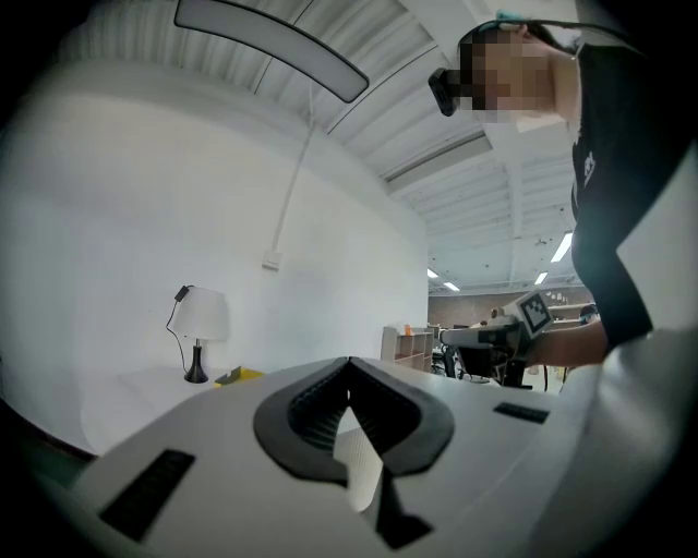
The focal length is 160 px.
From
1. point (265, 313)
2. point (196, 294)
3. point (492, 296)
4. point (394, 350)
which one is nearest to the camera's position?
point (196, 294)

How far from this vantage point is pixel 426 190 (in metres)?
1.749

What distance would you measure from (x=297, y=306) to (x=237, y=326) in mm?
336

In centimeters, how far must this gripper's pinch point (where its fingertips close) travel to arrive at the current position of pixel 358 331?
113.9

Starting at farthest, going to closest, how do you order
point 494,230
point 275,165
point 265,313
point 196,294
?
point 494,230, point 275,165, point 265,313, point 196,294

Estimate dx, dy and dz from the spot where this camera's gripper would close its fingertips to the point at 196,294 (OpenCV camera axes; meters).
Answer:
(-0.544, 0.010, 0.354)

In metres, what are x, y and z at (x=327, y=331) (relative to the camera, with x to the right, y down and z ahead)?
(-0.127, 0.353, 1.022)

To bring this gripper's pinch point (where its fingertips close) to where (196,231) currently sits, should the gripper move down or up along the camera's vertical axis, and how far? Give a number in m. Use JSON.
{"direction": "up", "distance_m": 0.270}

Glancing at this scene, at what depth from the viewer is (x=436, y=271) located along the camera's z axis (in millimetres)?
3804

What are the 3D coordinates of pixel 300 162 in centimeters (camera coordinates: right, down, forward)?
(-34.0, -82.6, 102.8)

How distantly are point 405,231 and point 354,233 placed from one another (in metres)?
0.864

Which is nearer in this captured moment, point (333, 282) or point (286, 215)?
point (286, 215)

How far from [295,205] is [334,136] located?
3.119 feet

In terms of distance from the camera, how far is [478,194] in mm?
1585

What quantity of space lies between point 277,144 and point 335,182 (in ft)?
1.718

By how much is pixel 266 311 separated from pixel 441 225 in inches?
104.55

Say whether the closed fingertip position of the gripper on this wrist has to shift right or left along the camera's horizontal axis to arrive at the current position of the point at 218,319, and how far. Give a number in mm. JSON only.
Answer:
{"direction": "left", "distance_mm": 488}

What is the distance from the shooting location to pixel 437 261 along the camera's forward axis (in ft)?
11.716

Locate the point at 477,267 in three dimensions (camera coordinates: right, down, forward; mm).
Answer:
(3232, -236, 3496)

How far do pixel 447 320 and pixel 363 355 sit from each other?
4.300 metres

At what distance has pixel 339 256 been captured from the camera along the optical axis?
1.162m

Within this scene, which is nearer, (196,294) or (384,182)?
(196,294)

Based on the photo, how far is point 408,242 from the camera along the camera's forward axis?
1866 mm

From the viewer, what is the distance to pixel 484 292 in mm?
3942

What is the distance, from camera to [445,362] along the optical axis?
5.763 feet

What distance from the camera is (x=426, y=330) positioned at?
1.810 meters

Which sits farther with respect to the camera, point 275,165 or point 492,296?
point 492,296
